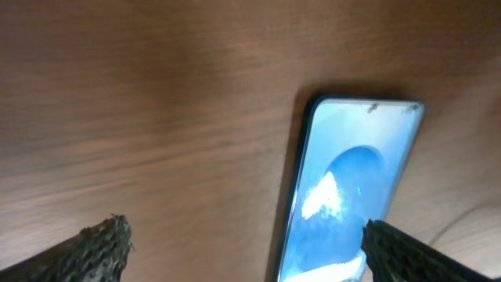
lateral gap from the fingertips to the phone (millimetres; use signs: + is left): -61
end effector approach distance the phone (millimetres): 56
the phone up/down from approach axis (gripper frame) (millimetres; positive means down): -17
